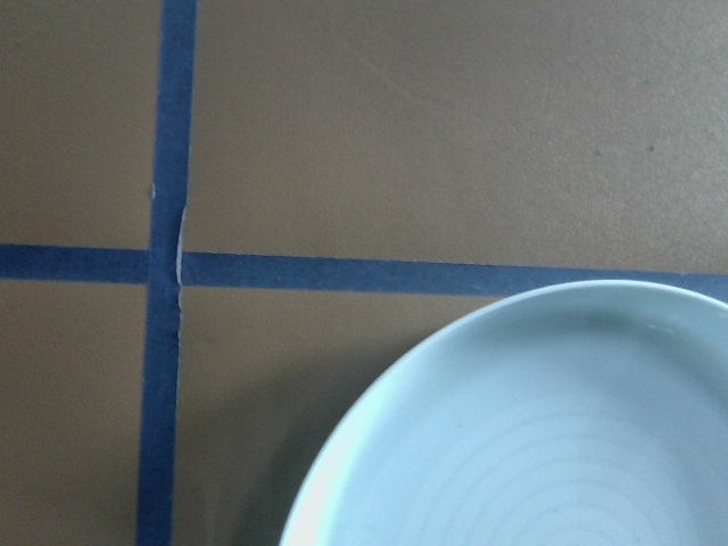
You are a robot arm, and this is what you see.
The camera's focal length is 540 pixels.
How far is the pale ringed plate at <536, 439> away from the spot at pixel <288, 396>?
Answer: 76 millimeters.
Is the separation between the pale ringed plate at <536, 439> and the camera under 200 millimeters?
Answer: Yes.
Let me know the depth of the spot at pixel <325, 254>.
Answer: 161 millimeters.
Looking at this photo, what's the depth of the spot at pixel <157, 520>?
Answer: 155 millimeters.
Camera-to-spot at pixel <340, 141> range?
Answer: 162 millimeters.
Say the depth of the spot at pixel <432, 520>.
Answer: 157 millimeters.
